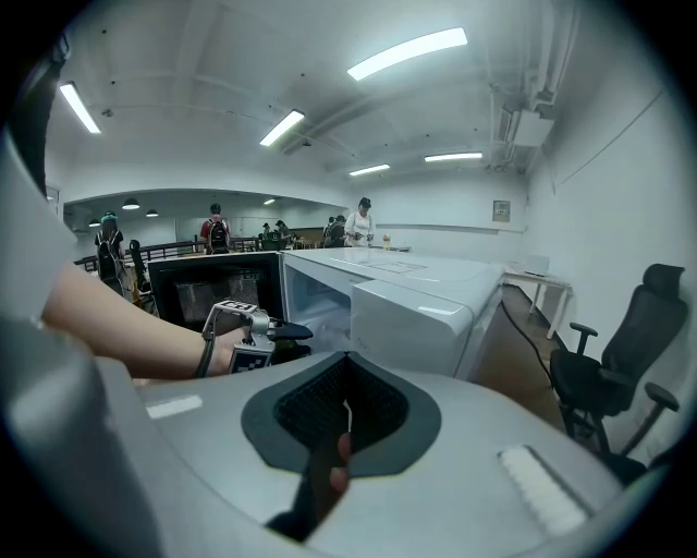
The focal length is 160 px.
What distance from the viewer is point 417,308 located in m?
0.088

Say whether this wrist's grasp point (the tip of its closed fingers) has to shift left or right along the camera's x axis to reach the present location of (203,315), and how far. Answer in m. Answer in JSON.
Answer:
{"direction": "left", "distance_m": 0.392}

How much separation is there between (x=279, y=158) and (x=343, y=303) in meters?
5.183

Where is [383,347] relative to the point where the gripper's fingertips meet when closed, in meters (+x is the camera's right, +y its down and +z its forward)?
(0.030, 0.000, 0.005)

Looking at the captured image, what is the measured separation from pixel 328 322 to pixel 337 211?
633.7cm

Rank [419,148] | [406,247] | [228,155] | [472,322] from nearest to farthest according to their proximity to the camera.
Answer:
[472,322] < [228,155] < [419,148] < [406,247]

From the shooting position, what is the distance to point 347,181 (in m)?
5.787

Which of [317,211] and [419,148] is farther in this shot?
[317,211]

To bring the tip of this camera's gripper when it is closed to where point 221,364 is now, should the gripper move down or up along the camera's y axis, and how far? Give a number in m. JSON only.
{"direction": "down", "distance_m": 0.078}

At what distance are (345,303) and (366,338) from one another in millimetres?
439

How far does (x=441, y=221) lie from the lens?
14.855 feet

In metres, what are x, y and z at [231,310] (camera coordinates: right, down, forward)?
(-0.204, 0.062, 0.242)

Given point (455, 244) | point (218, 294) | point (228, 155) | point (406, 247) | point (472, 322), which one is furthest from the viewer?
point (406, 247)

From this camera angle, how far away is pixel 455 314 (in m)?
0.080

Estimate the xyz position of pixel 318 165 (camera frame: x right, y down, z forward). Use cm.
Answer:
(-108.6, -360.7, 484.7)

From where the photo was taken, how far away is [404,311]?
91 mm

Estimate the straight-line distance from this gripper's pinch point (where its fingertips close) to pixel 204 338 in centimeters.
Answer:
23.2

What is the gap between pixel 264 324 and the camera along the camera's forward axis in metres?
0.246

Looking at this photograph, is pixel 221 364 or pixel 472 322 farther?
pixel 221 364

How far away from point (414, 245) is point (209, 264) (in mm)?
5495

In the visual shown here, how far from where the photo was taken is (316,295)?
0.506 metres

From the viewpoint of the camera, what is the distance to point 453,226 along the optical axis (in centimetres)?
435.9

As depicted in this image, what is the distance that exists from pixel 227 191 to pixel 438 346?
498.5 cm

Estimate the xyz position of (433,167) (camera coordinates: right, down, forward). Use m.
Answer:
(2.489, -3.205, 4.155)

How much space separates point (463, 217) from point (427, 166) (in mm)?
1877

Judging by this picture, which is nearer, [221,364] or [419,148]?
[221,364]

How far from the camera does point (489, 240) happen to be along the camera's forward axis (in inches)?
151.53
